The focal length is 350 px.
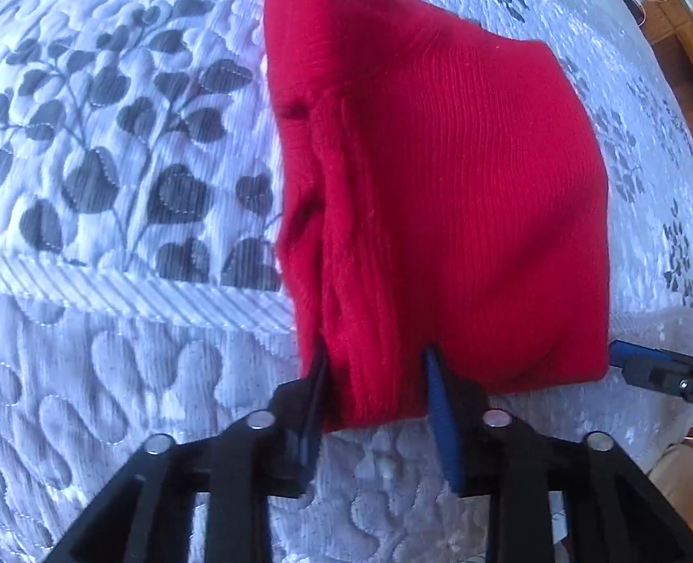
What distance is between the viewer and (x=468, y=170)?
15.0 centimetres

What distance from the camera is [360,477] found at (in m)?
0.134

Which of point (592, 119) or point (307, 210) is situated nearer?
point (307, 210)

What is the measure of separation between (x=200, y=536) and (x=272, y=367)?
7.8cm

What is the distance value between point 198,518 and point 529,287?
17.7 cm

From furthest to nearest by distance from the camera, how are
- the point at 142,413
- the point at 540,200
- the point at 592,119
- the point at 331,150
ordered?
the point at 592,119
the point at 540,200
the point at 331,150
the point at 142,413

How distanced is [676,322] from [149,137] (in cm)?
51.2

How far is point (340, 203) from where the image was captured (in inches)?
4.95

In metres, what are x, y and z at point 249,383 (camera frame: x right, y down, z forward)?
(-0.037, 0.038, 0.126)

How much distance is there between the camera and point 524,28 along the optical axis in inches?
11.05

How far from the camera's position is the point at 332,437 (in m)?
0.132

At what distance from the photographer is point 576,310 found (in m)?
0.163

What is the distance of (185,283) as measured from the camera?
122mm

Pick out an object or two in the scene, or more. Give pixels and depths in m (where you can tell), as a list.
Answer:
- white quilted bedspread [93,161]: 0.110 m
- ribbed band [93,275]
- red ribbed knit garment [435,172]: 0.147 m

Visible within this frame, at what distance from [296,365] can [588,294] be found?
0.162 m

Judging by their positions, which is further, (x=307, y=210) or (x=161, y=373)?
(x=307, y=210)

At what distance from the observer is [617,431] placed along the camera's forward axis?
217 millimetres

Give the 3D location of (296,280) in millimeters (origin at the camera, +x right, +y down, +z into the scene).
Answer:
(-18, 0, 129)
